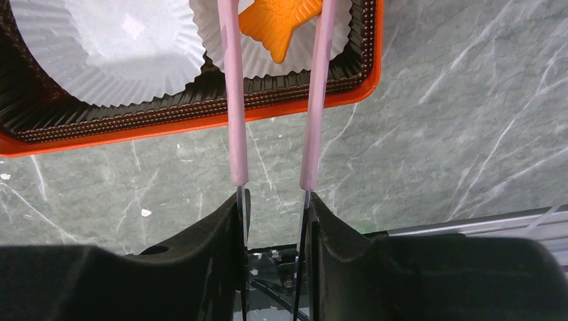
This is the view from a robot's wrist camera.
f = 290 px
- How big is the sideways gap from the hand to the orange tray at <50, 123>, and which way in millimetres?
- Left: 123mm
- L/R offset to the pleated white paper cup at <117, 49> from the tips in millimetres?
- Left: 94mm
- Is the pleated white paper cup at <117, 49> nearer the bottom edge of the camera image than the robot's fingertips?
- No
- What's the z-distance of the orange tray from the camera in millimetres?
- 154mm
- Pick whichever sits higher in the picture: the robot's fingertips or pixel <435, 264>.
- The robot's fingertips
